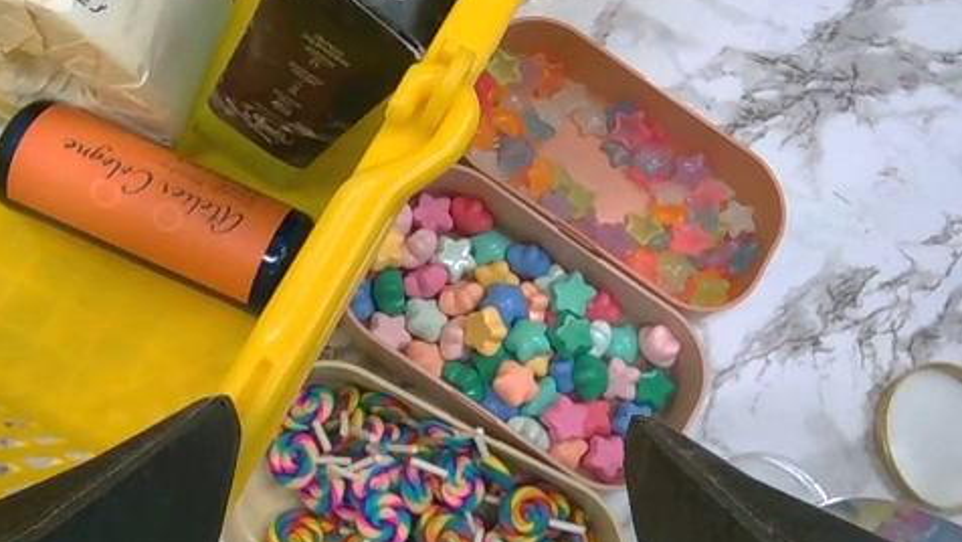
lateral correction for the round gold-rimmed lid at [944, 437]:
Right
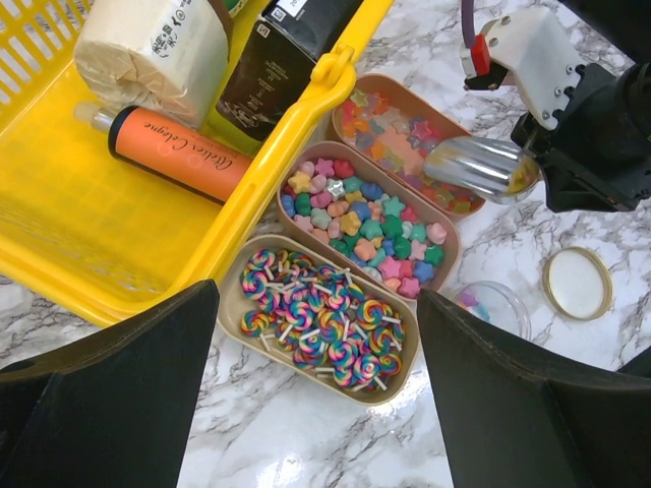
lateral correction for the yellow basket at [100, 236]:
Left
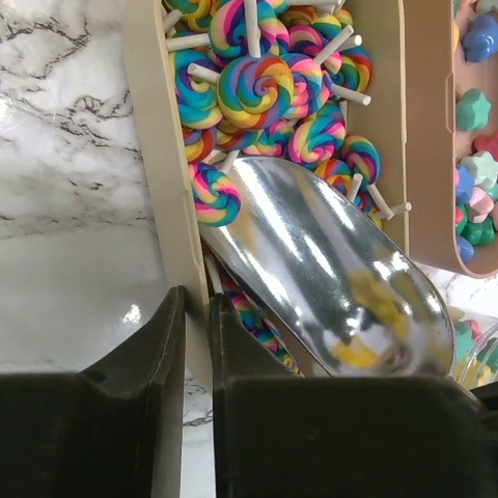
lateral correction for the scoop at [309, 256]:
Right
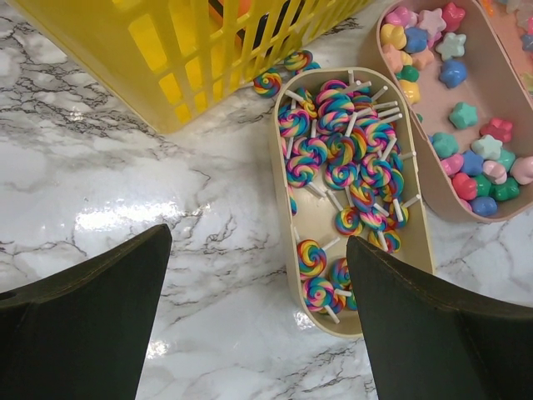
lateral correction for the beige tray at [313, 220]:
Right
